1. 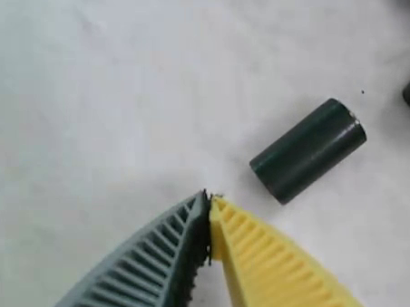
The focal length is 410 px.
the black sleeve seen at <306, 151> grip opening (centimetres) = 1.9
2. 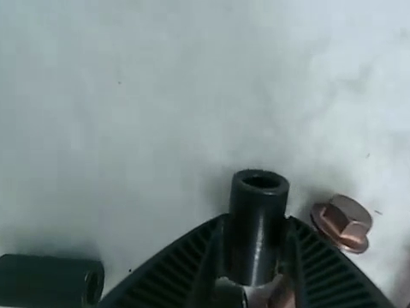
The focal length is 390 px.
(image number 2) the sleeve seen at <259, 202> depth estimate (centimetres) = 11.1
